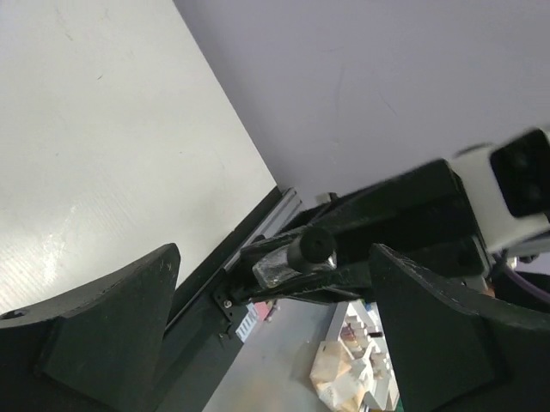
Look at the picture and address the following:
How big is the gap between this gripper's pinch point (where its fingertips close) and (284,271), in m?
0.024

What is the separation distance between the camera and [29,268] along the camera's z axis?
15.60 inches

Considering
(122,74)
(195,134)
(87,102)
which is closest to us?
(87,102)

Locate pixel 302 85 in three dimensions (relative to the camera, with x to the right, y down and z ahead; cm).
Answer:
(5.6, -27.9, 74.6)

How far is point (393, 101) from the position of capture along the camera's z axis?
685 millimetres

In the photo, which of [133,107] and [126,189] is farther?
[133,107]

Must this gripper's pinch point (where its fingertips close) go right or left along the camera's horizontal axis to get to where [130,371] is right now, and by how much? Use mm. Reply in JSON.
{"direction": "left", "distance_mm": 42}

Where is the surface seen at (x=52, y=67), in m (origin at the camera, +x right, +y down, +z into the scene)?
(-0.322, -0.207, 0.479)

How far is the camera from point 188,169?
62.9 centimetres

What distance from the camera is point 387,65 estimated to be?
65.7 centimetres

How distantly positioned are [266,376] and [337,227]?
0.551 metres

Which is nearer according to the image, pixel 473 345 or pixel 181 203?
pixel 473 345

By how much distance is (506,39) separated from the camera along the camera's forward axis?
56.0 cm

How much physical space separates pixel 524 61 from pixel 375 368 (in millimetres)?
765

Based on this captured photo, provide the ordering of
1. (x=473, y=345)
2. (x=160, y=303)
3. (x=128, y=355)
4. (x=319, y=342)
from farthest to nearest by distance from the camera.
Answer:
(x=319, y=342)
(x=160, y=303)
(x=128, y=355)
(x=473, y=345)

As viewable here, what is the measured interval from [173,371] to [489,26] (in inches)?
29.67

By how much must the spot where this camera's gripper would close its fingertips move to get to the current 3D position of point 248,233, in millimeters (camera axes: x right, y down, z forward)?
(-58, 29, 566)

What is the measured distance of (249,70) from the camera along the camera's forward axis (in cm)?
77.7

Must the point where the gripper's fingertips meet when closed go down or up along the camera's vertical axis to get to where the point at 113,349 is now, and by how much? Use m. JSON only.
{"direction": "down", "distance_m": 0.020}

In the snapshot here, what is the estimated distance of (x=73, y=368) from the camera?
0.072 metres

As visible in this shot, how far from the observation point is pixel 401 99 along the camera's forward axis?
0.677 metres

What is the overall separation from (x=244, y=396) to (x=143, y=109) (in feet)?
1.755

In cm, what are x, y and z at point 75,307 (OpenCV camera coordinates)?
(-4.7, 2.3, 7.8)

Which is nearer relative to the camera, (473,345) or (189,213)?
(473,345)

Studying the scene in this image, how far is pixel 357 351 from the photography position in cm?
81.0

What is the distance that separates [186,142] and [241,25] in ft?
1.004

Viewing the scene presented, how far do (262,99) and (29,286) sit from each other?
59.8 centimetres
